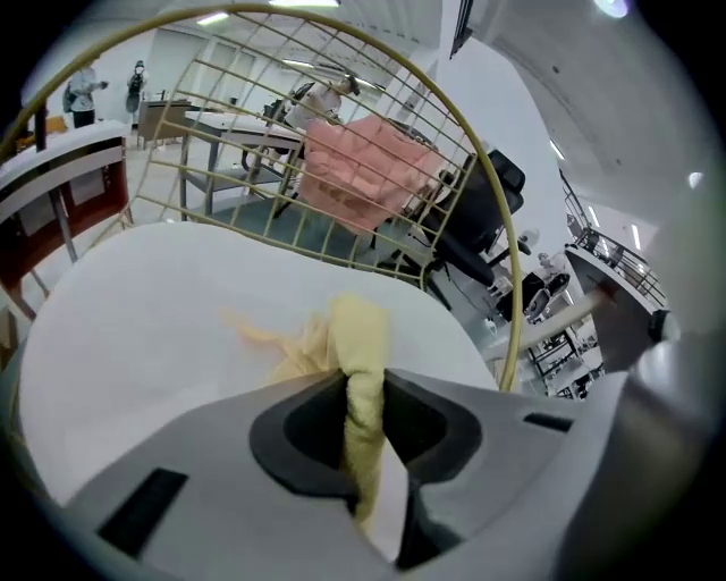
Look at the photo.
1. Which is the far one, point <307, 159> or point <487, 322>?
Point <487, 322>.
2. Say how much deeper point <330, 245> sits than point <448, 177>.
354 mm.
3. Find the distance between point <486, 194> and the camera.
959 mm.
